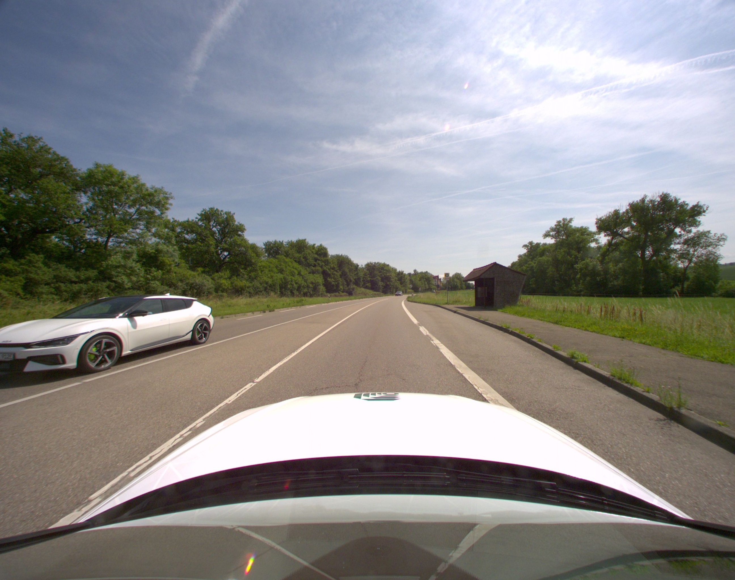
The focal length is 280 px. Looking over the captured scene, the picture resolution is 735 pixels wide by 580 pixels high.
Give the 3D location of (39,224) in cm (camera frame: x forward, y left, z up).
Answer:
(1970, 2389, 453)

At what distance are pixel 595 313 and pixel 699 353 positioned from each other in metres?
6.80

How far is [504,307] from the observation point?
1743 centimetres

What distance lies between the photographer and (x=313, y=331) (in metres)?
11.0

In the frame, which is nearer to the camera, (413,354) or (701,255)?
(413,354)

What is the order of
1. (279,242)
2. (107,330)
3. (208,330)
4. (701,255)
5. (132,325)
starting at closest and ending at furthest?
(107,330) → (132,325) → (208,330) → (279,242) → (701,255)

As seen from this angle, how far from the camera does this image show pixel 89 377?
17.2 feet

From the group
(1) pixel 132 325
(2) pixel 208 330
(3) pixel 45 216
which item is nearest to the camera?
(1) pixel 132 325

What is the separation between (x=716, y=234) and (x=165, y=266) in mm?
129741

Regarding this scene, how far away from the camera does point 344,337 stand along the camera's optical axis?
30.3 ft

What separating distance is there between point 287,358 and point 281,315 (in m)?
14.1

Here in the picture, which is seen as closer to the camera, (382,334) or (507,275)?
(382,334)

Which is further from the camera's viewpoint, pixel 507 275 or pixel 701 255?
pixel 701 255

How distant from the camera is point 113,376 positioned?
207 inches

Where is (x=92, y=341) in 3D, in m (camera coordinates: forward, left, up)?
(5.63, 5.74, -1.07)

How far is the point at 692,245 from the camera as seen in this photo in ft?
262

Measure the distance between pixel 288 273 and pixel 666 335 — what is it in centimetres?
4186

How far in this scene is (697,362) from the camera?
4927 mm

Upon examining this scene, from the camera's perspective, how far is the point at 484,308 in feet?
65.6

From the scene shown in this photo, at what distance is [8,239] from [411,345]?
29307 mm

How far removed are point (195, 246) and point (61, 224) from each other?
1748 centimetres

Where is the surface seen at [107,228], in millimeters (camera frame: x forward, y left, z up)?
(19610, 18947, 4188)

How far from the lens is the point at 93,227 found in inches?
754
